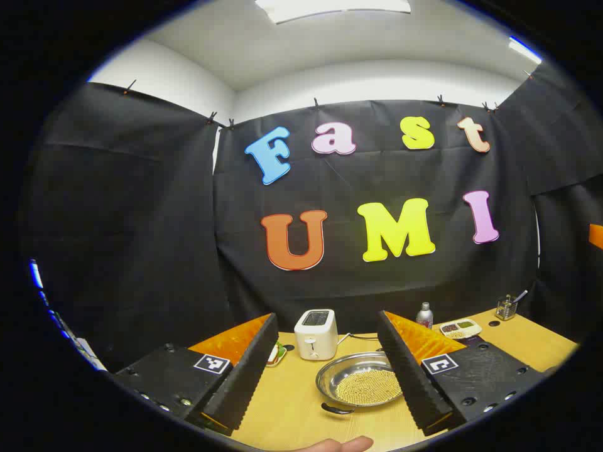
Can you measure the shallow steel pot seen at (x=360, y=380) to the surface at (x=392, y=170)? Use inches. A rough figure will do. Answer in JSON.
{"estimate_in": 39}

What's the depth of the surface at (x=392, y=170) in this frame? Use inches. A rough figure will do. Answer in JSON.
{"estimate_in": 34}

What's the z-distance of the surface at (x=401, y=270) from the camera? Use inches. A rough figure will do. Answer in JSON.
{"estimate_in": 31}

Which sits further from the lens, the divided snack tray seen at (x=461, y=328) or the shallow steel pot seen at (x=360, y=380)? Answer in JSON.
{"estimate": "divided snack tray"}

